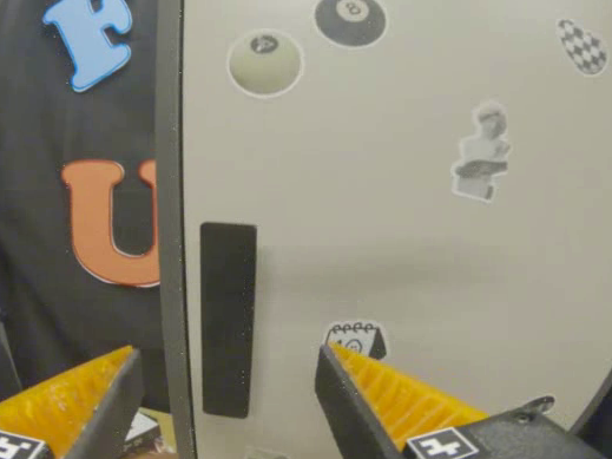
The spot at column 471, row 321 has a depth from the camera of 23.6 centimetres.
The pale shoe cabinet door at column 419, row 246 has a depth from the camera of 23.0 centimetres.
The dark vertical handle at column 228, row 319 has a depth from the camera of 24.5 centimetres.
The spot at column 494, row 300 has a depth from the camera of 23.1 centimetres.
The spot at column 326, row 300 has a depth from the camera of 24.1 centimetres.
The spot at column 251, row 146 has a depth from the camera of 22.6 centimetres.
